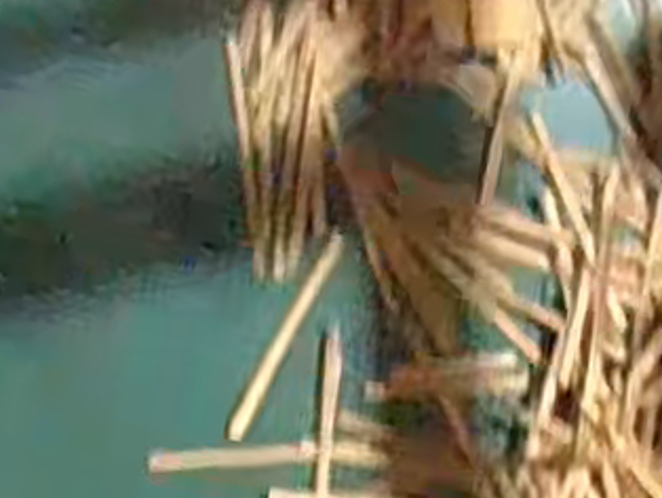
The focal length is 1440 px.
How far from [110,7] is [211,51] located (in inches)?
2.79

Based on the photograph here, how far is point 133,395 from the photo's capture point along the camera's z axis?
0.95 m

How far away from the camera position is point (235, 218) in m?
0.95

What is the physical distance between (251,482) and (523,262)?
22.9 cm

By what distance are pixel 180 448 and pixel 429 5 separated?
33.0 cm

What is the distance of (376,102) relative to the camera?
940mm

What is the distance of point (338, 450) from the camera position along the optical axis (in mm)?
947

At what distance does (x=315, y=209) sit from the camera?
0.94 metres

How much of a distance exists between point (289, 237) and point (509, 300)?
15.0 cm

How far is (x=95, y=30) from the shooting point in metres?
0.94

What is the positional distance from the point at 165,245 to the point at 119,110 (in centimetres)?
9.3

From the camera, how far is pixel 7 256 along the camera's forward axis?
95.3 centimetres

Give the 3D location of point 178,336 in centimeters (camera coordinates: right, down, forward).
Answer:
(-10.0, 5.8, 95.2)

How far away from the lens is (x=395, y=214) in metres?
0.94

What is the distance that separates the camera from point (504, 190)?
3.090 feet

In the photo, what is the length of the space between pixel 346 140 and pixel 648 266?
21.5 cm

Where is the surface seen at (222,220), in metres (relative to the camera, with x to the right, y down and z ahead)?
(-0.071, -0.019, 0.951)

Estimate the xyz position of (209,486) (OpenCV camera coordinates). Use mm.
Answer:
(-80, 156, 948)
